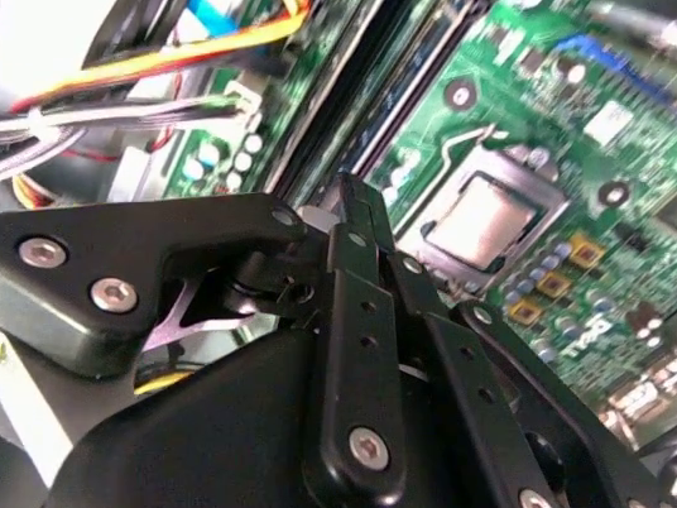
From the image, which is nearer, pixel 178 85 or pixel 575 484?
pixel 575 484

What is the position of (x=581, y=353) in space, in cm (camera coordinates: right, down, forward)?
(11.7, 4.8, 24.7)

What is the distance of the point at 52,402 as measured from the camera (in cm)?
6.6

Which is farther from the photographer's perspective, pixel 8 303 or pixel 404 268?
pixel 404 268

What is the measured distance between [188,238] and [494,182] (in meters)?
0.135

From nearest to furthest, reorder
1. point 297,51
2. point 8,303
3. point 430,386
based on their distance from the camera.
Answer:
point 8,303
point 430,386
point 297,51

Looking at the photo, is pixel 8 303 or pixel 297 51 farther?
pixel 297 51

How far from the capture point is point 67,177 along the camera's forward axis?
0.218 m

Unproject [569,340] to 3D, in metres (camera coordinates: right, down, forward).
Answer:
(0.109, 0.041, 0.243)

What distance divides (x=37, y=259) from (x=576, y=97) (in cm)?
17.7

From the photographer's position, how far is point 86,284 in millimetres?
72

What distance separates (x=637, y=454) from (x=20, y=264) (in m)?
0.229

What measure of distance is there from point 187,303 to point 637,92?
169 mm

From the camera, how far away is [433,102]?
18.2 centimetres

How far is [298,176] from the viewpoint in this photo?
7.72 inches

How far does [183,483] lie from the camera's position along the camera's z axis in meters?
0.058

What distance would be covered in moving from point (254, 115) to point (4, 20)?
11.3cm

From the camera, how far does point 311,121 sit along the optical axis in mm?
182

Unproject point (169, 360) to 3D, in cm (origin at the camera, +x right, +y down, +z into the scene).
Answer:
(-9.4, 5.9, 27.5)

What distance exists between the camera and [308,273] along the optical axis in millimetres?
118

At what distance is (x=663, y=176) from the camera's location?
0.640ft

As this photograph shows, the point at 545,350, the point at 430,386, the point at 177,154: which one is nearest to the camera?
the point at 430,386

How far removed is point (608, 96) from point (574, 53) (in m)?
0.022
